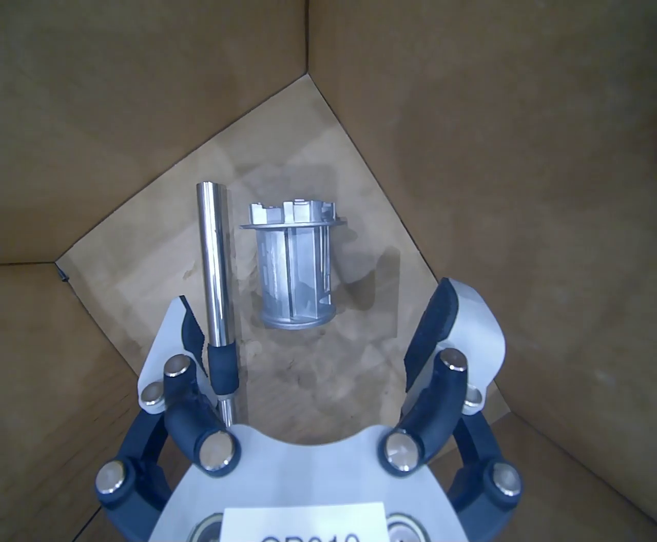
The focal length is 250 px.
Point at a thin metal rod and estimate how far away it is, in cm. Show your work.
Pixel: (213, 209)
Edge pixels: (210, 182), (222, 345)
Size in the image = sqrt((222 - 210)^2 + (345 - 182)^2) = 163 px
True size ≈ 10.3 cm
Depth = focal length * true size / size in the image = 250 * 10.3 / 163 = 15.8 cm
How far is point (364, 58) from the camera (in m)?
0.102
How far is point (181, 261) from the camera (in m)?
0.173
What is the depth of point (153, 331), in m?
0.175
